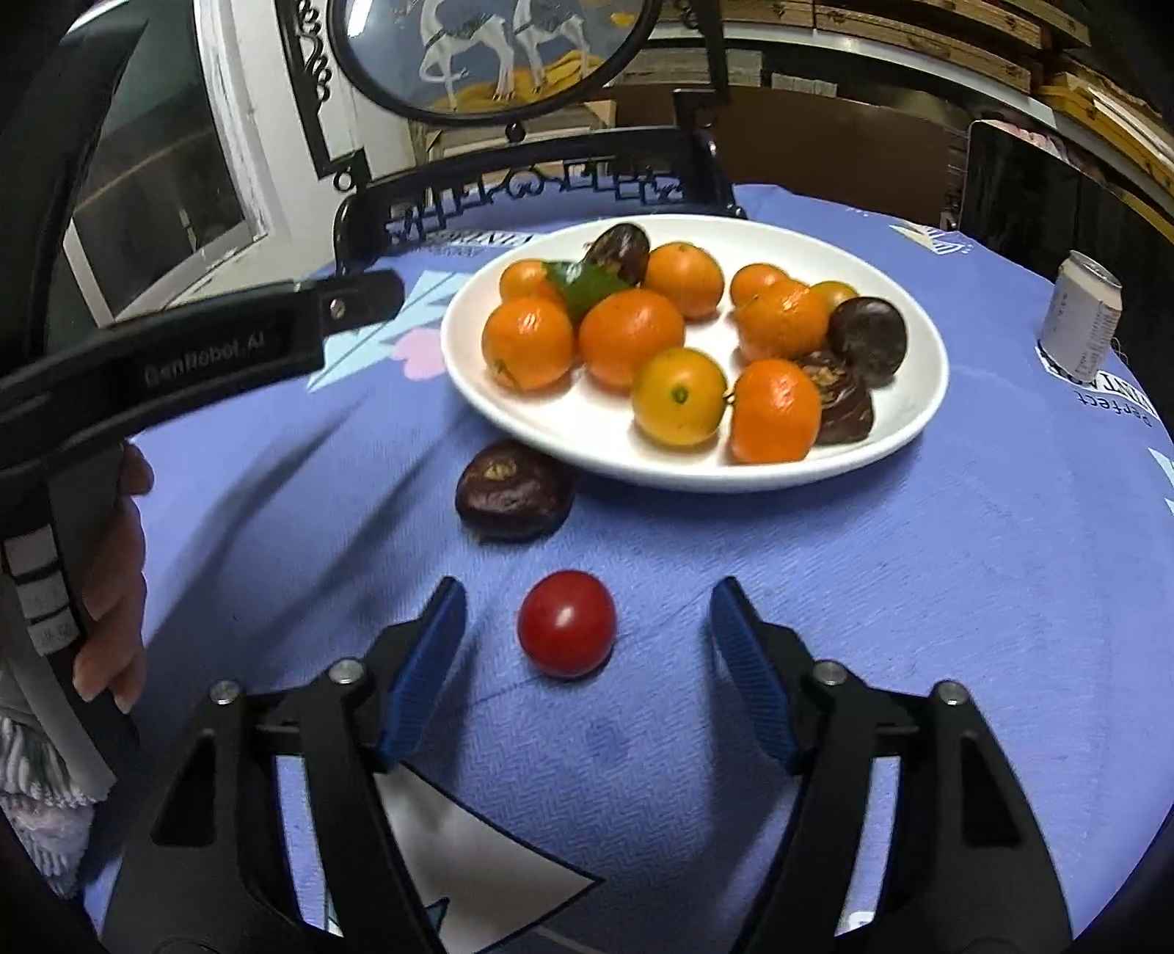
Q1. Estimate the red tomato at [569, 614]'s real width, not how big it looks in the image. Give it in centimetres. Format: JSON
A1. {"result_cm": 3}

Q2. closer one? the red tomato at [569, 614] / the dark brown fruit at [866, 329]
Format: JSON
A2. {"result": "red tomato"}

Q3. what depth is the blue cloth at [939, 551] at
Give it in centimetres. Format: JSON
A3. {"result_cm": 13}

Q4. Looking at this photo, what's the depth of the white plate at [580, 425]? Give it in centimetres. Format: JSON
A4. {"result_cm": 19}

